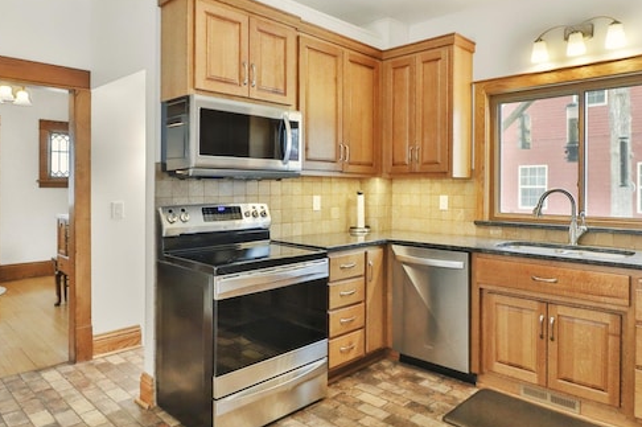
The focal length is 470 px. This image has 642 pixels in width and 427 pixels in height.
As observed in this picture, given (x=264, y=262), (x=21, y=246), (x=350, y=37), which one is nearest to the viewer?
(x=264, y=262)

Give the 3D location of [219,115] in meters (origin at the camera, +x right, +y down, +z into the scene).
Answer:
(-0.53, -0.52, 2.55)

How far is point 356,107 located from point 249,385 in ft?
6.64

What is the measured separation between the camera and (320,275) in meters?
2.72

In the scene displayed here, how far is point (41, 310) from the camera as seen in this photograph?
4832 millimetres

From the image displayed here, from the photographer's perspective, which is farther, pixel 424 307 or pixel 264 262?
pixel 424 307

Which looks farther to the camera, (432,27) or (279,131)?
(432,27)

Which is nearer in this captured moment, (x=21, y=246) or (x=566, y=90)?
(x=566, y=90)

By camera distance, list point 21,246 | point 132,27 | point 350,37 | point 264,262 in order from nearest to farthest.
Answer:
point 264,262 → point 132,27 → point 350,37 → point 21,246

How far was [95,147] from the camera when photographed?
3.54 meters

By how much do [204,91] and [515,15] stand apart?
220 centimetres

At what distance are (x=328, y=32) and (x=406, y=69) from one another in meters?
0.66

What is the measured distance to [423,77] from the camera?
132 inches

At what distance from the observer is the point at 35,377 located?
3.23m

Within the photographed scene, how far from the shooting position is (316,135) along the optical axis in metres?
3.20

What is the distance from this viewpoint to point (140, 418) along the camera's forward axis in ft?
8.69

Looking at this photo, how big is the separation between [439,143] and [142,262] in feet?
8.05

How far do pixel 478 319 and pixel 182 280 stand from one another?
1.71 m

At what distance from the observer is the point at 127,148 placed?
3637 mm

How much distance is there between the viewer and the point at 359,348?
3.10 meters

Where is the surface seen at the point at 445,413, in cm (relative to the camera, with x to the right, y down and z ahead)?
(68, 108, 255)

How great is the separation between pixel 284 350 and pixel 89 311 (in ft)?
5.66

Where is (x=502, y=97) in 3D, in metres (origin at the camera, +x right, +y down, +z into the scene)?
(1.32, -0.85, 3.32)
